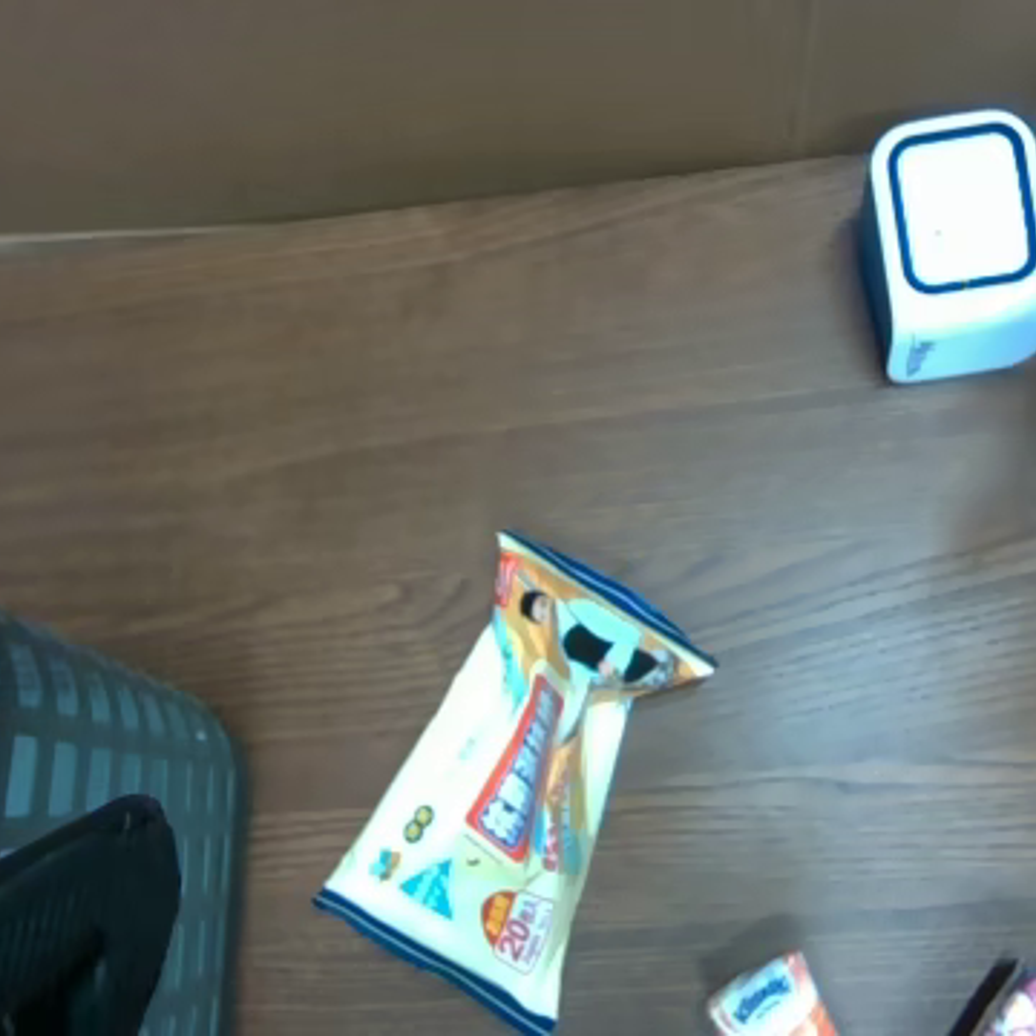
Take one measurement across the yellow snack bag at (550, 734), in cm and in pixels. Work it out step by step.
True size ≈ 21.0 cm
Endpoints: (431, 967), (625, 588)
Size in the image = √((625 − 431)² + (967 − 588)²) = 426 px
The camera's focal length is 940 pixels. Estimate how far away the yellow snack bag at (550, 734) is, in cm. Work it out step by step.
Distance = focal length × true size / size in the image = 940 × 21.0 / 426 = 46.3 cm
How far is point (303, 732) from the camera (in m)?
0.524
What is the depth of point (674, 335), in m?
0.577
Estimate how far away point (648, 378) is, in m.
0.570
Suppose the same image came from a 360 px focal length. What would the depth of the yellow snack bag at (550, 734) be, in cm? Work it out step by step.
Distance = focal length × true size / size in the image = 360 × 21.0 / 426 = 17.7 cm
